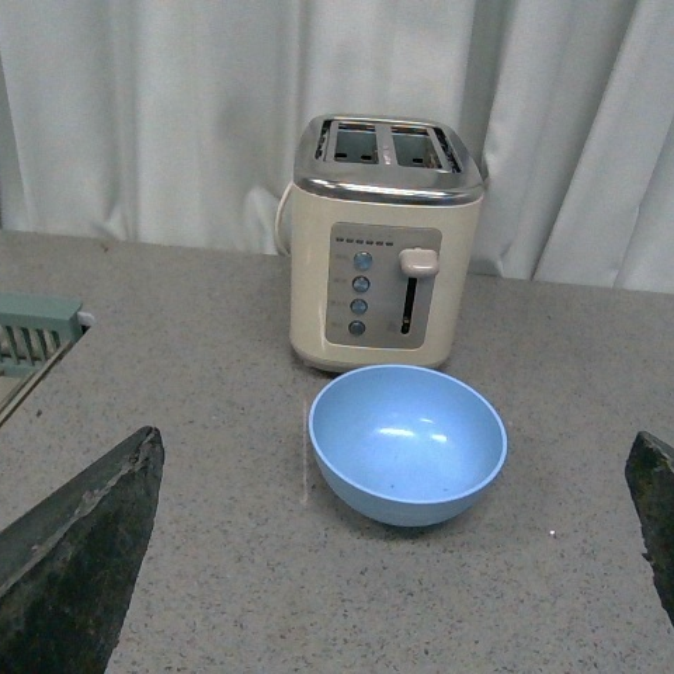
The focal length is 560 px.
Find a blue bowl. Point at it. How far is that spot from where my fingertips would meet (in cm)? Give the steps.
Where the fingertips would meet: pixel (394, 447), depth ≈ 10.2 cm
Blue bowl: pixel (409, 441), depth ≈ 43.8 cm
Forward = object depth - fingertip depth = 43.8 - 10.2 = 33.6 cm
Right of the fingertips ≈ 4.5 cm
Down from the fingertips ≈ 5.7 cm
Total distance = √(forward² + right² + down²) = √(33.6² + 4.5² + 5.7²) = 34.4 cm
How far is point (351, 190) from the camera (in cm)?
40.8
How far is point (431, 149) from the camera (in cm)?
50.6
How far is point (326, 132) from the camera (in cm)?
52.7
